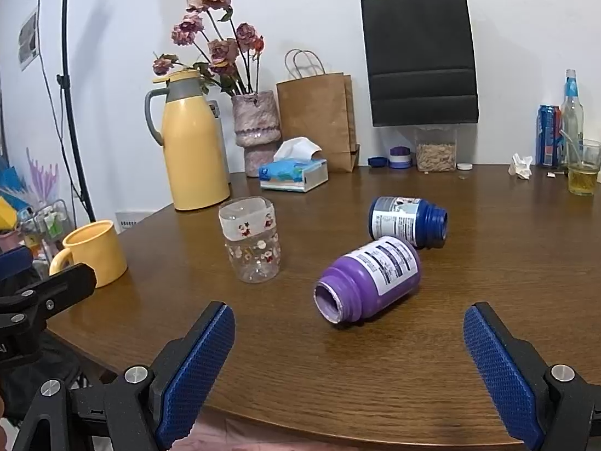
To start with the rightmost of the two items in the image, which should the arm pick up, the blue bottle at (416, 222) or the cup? The blue bottle
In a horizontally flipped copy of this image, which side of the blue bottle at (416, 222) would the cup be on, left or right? Right
